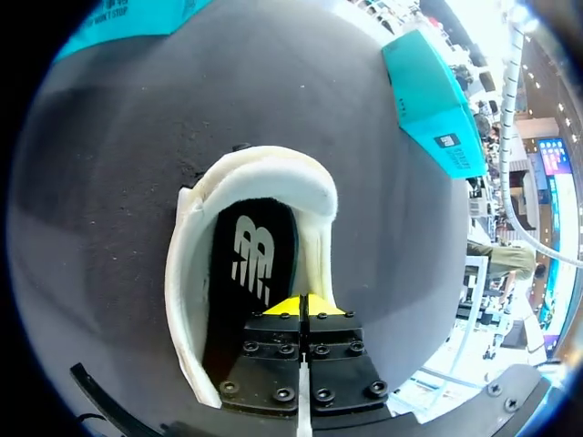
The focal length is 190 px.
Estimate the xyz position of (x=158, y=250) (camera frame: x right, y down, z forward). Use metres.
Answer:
(-0.119, 0.022, 0.121)

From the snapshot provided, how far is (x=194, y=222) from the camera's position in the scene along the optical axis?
0.204 ft

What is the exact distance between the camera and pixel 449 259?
0.457 meters

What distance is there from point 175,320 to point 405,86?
47.7 cm

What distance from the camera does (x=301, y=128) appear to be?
0.193m

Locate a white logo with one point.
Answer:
[250,251]

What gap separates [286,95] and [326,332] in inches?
8.92

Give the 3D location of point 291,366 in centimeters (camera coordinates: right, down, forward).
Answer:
(-0.5, 5.2, 5.6)

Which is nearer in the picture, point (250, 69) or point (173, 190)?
point (173, 190)

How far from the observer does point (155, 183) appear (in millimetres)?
120

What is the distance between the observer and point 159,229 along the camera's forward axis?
123 mm

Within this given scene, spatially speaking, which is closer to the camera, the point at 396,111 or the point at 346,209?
the point at 346,209

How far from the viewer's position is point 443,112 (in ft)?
0.732

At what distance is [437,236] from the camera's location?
38.9 centimetres

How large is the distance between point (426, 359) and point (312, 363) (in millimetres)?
716

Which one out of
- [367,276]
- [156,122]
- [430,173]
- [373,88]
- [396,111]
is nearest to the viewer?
[156,122]

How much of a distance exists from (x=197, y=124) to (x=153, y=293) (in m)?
0.153

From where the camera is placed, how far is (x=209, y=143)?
14.5 centimetres
